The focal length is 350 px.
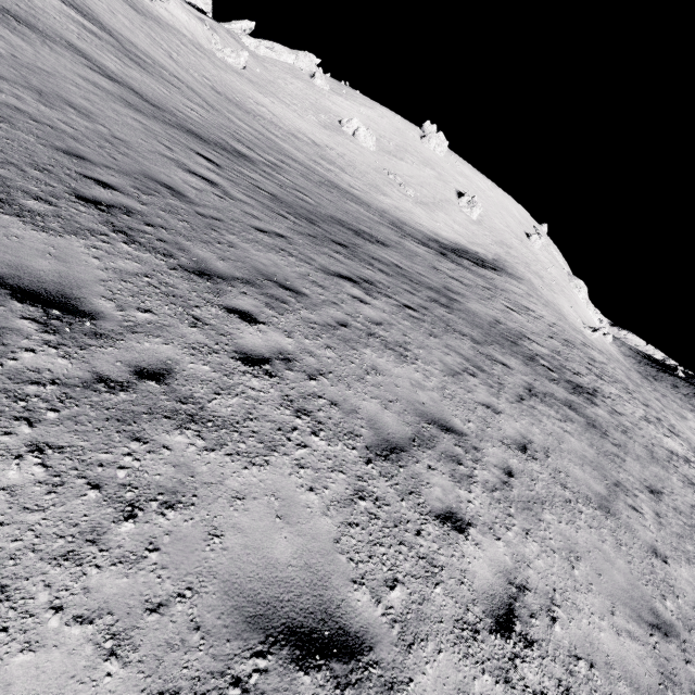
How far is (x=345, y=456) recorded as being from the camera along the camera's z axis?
4.21m

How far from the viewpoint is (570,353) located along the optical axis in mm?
21188

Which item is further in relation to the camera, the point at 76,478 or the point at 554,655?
the point at 554,655

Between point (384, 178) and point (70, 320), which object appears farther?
point (384, 178)

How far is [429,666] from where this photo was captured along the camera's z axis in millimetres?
2908

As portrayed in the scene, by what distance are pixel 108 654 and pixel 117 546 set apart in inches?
23.0

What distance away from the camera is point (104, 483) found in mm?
2598

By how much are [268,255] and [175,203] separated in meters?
2.27

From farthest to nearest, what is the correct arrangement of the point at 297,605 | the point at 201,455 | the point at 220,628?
the point at 201,455 → the point at 297,605 → the point at 220,628

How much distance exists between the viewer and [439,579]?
142 inches

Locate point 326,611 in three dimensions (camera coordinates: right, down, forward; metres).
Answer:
(-0.17, 2.11, 2.77)

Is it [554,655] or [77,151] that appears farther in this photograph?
[77,151]

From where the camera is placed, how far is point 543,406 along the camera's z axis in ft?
33.5

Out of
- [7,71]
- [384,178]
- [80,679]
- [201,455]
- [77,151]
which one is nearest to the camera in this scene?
[80,679]

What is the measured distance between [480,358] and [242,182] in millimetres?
10579

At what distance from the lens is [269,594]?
264cm

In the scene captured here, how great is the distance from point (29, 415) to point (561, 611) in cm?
596

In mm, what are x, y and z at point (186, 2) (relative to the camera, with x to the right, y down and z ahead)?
(-27206, -58167, 58625)

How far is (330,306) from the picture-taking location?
7.62 m

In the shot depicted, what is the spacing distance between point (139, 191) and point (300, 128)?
47.9 m

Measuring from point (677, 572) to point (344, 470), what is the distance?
769 centimetres

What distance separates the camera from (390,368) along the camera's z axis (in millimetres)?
6715

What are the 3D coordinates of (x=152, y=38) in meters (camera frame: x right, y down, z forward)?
(-18.25, -28.92, 32.53)
